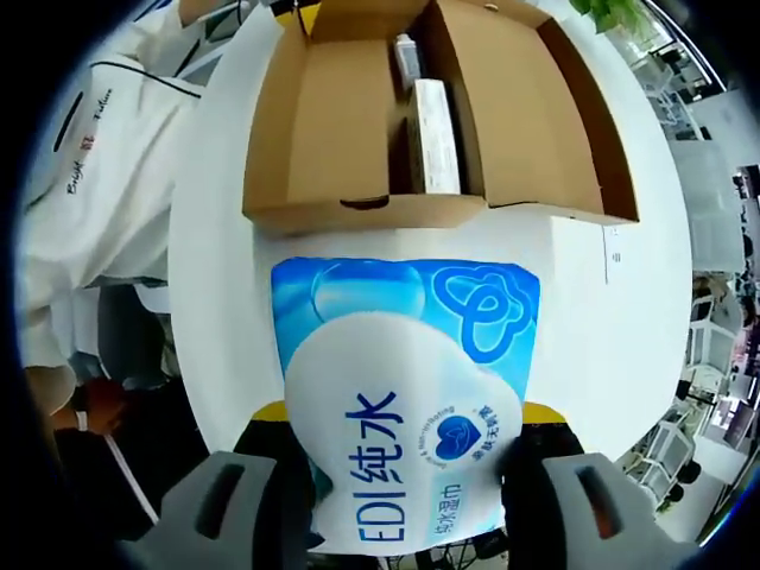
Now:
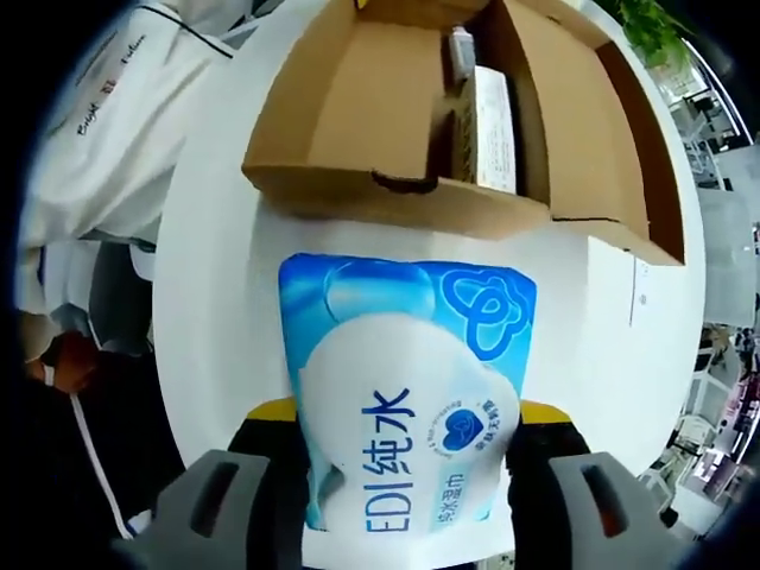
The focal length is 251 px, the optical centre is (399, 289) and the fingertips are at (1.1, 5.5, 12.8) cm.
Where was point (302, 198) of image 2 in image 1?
[289, 223]
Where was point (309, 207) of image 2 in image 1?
[296, 228]
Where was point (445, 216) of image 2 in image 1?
[404, 218]
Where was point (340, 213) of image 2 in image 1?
[322, 228]
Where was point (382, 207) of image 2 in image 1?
[353, 220]
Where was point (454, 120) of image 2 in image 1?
[407, 127]
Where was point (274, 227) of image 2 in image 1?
[270, 247]
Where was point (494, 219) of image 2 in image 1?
[444, 213]
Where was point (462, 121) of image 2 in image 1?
[413, 129]
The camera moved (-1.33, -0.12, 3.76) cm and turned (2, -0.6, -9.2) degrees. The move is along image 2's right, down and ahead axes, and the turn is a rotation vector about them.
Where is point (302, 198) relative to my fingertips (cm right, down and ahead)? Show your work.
Same point in image 1: (289, 223)
Lens distortion: small
Without the rotation = (289, 223) rotated by (-2, 0.6, 9.2) degrees = (304, 216)
Parallax in y = 216 - 198 = 18 px
Pixels from centre = 216 - 289 = -73 px
Depth = (focal length * move down - pixels from centre * move ahead) / parallax = (251 * (-0.12) - (-73) * 3.76) / 18 = (-30.12 - (-274.48)) / 18 = 244.36 / 18 = 13.6 cm
Right of the camera ~ -5.9 cm
Down from the camera ~ -5.5 cm
From the fingertips = (right, down, depth) - fingertips = (-5.9, -5.5, 13.6) - (1.1, 5.5, 12.8) = (-7.0, -11.0, 0.8) cm
Would the fingertips close on that exact spot? no
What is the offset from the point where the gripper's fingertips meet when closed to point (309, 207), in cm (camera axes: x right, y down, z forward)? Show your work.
Same point in image 1: (296, 228)
Lens distortion: small
Without the rotation = (296, 228) rotated by (-2, 0.6, 9.2) degrees = (310, 222)
Parallax in y = 222 - 207 = 15 px
Pixels from centre = 222 - 289 = -67 px
Depth = (focal length * move down - pixels from centre * move ahead) / parallax = (251 * (-0.12) - (-67) * 3.76) / 15 = (-30.12 - (-251.92)) / 15 = 221.8 / 15 = 14.8 cm
Right of the camera ~ -5.9 cm
Down from the camera ~ -5.3 cm
From the fingertips = (right, down, depth) - fingertips = (-5.9, -5.3, 14.8) - (1.1, 5.5, 12.8) = (-7.0, -10.8, 2.0) cm
Would the fingertips close on that exact spot? no
